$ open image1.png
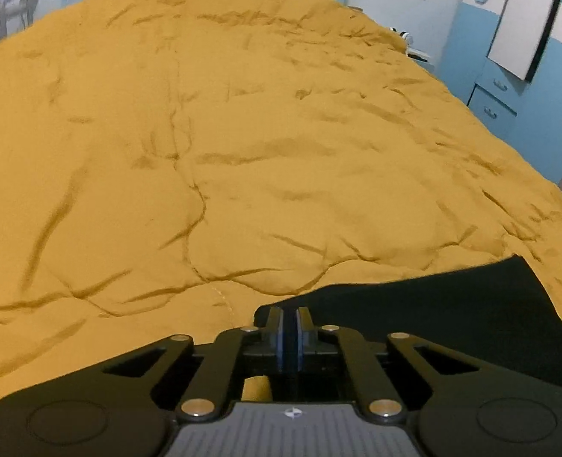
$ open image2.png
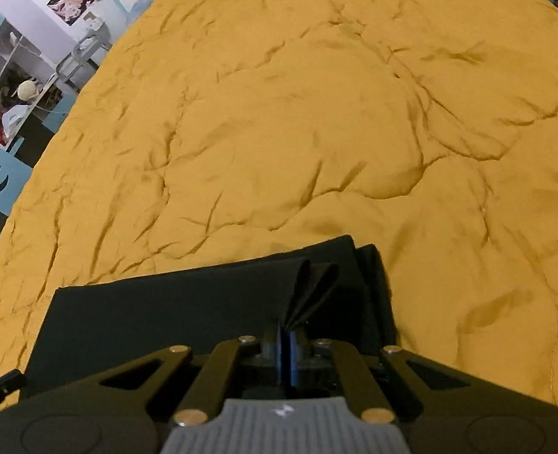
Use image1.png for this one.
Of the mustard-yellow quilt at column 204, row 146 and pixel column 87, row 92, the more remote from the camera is pixel column 87, row 92.
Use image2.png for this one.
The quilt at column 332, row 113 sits 311 mm from the camera.
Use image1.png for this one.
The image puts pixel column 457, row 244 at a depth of 273 mm.
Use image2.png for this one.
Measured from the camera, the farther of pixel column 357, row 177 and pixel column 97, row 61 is pixel column 97, row 61.
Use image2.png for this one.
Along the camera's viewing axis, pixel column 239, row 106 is 415 mm out.
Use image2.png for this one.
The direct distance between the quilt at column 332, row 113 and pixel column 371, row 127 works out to 54 mm.
